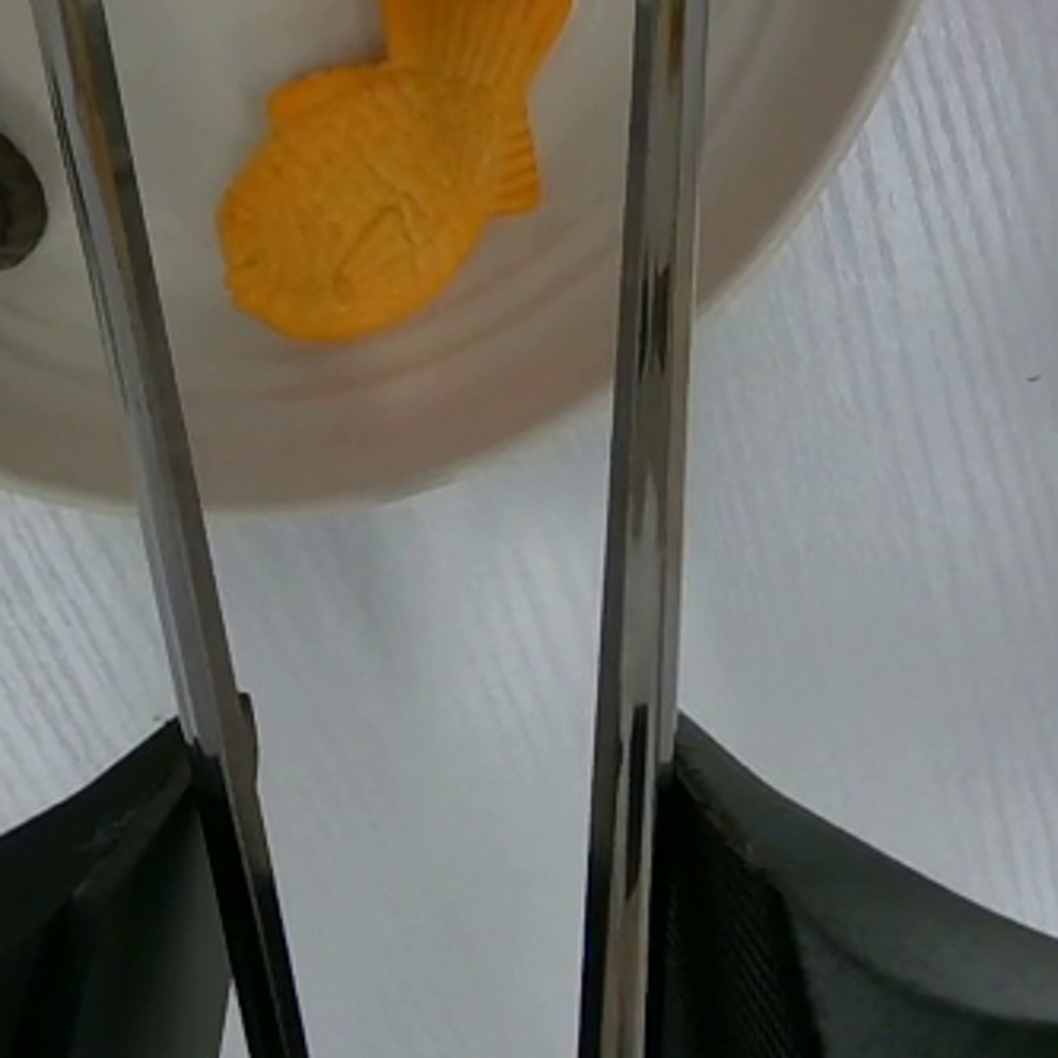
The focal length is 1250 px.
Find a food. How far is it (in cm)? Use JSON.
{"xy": [376, 182], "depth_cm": 17.6}
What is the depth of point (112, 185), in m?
0.189
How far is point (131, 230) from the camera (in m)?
0.191
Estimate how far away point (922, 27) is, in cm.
18.5
